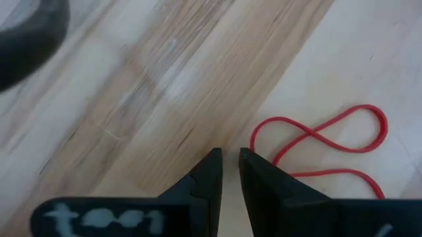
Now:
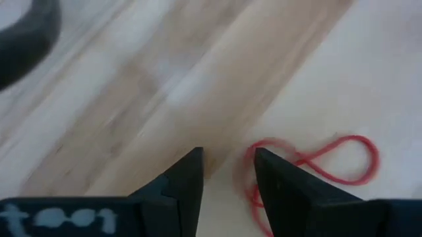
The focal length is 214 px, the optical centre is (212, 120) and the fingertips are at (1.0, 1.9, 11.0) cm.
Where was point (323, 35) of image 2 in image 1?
[323, 11]
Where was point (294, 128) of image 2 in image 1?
[301, 103]
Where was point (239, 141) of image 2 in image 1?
[247, 123]
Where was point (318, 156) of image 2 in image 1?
[327, 128]
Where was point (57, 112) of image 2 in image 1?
[65, 100]
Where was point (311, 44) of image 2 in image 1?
[314, 20]
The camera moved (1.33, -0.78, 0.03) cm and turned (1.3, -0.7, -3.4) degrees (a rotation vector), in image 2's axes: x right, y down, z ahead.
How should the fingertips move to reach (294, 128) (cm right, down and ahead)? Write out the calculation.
In image 1: (301, 103)
Lens distortion: small
With the camera's turn undone = (301, 103) rotated by (-1.3, 0.7, 3.4) degrees = (305, 113)
Shift in y = 113 - 128 = -15 px
Pixels from centre = 113 - 120 = -7 px
Depth = (focal length * move down - pixels from centre * move ahead) / shift = (214 * (-0.78) - (-7) * 0.03) / (-15) = (-166.92 - (-0.21)) / (-15) = -166.71 / (-15) = 11.1 cm
Right of the camera = (x - centre x) * depth / focal length = (294 - 212) * 11.1 / 214 = 4.3 cm
Down from the camera = (y - centre y) * depth / focal length = (128 - 120) * 11.1 / 214 = 0.4 cm
Offset = (right, down, depth) - fingertips = (4.3, 0.4, 11.1) - (1.0, 1.9, 11.0) = (3.3, -1.5, 0.1) cm
Between the fingers? maybe
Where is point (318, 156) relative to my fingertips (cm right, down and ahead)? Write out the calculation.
In image 1: (327, 128)
Lens distortion: small
With the camera's turn undone = (327, 128) rotated by (-1.3, 0.7, 3.4) degrees = (330, 140)
Shift in y = 140 - 156 = -16 px
Pixels from centre = 140 - 120 = 20 px
Depth = (focal length * move down - pixels from centre * move ahead) / shift = (214 * (-0.78) - 20 * 0.03) / (-16) = (-166.92 - 0.6) / (-16) = -167.52 / (-16) = 10.5 cm
Right of the camera = (x - centre x) * depth / focal length = (318 - 212) * 10.5 / 214 = 5.2 cm
Down from the camera = (y - centre y) * depth / focal length = (156 - 120) * 10.5 / 214 = 1.8 cm
Offset = (right, down, depth) - fingertips = (5.2, 1.8, 10.5) - (1.0, 1.9, 11.0) = (4.2, -0.1, -0.5) cm
Between the fingers? maybe
